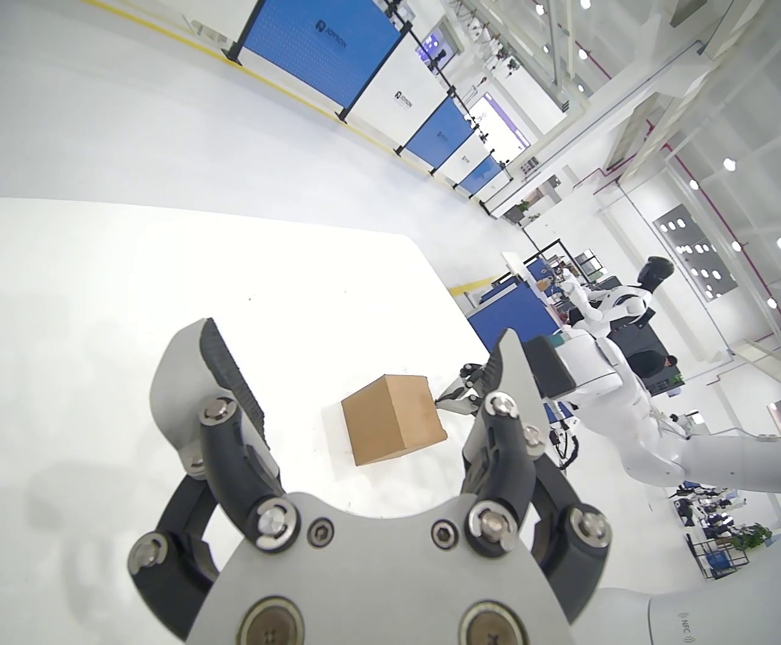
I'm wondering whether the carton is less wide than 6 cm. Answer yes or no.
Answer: no
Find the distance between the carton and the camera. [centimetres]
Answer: 31.4 cm.
